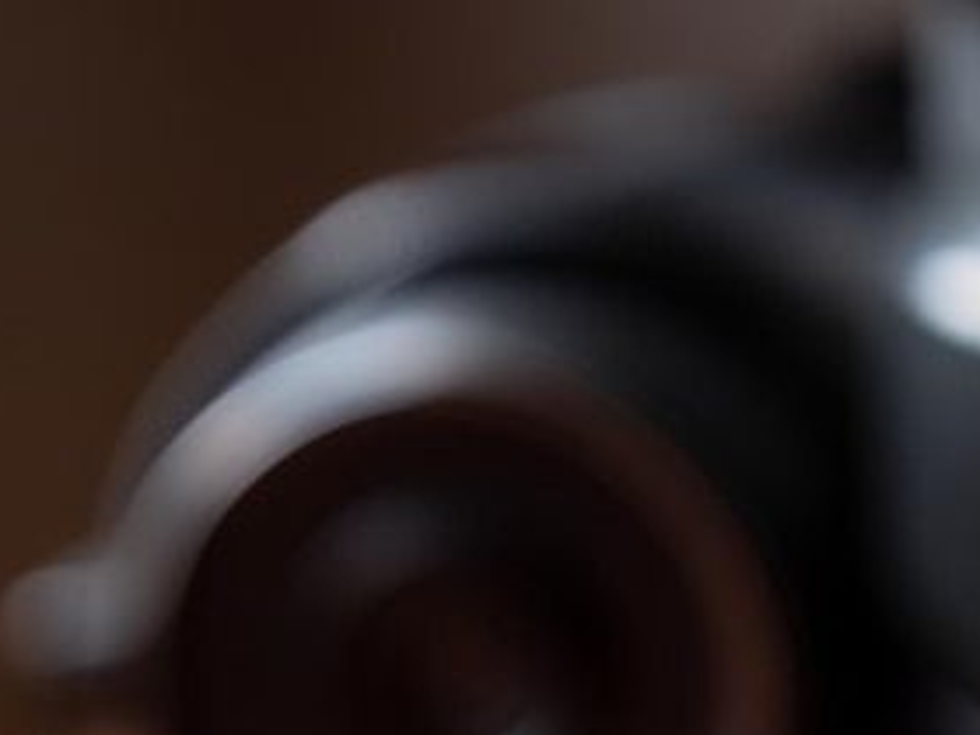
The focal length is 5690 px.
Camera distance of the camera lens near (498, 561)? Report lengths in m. 0.446 metres
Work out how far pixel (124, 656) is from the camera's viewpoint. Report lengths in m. 0.461 metres
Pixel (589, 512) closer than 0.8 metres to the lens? yep
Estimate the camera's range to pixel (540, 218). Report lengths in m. 0.455 metres
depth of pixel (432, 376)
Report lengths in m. 0.446 metres
